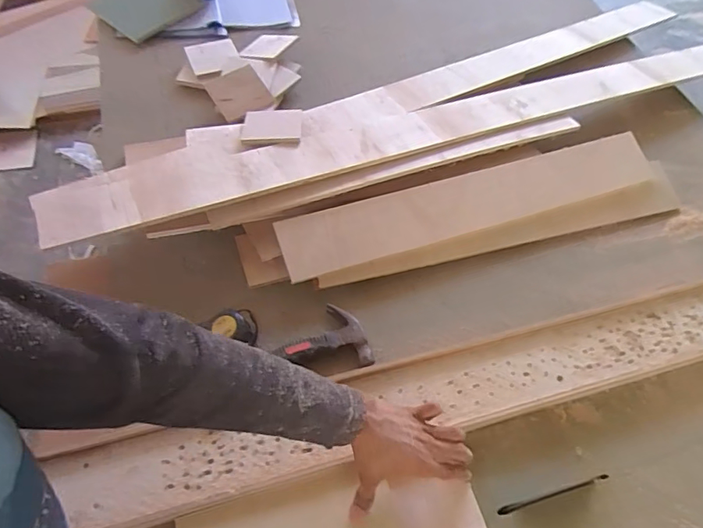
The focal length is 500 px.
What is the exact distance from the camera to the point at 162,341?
40.4 cm

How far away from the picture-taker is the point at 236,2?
1.257m

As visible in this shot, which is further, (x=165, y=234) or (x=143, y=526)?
(x=165, y=234)

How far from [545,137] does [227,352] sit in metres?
0.707

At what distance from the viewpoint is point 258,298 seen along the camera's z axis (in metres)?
0.753

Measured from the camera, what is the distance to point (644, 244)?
0.844 meters

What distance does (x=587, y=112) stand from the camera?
3.052 feet

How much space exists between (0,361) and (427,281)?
0.584 metres

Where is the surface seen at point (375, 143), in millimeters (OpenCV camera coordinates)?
(40, -198, 813)

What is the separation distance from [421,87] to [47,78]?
5.441 ft

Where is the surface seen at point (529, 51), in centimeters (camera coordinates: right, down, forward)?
(37.8, -45.2, 105.3)

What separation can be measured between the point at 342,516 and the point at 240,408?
22.8 cm

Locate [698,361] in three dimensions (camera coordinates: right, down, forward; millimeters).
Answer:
(504, 141, 719)

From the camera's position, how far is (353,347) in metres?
0.697

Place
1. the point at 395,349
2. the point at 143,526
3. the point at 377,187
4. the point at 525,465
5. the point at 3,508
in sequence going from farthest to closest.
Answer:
the point at 377,187 > the point at 395,349 > the point at 525,465 > the point at 143,526 > the point at 3,508

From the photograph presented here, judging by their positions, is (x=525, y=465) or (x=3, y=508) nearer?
(x=3, y=508)

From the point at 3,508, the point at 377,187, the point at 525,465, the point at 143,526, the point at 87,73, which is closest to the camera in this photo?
the point at 3,508

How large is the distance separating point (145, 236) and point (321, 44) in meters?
0.562

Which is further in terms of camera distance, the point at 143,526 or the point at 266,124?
the point at 266,124

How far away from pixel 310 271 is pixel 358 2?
891 millimetres

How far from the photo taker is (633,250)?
0.840 metres

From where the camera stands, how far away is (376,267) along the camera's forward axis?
0.772 meters

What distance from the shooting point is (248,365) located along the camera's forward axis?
17.84 inches
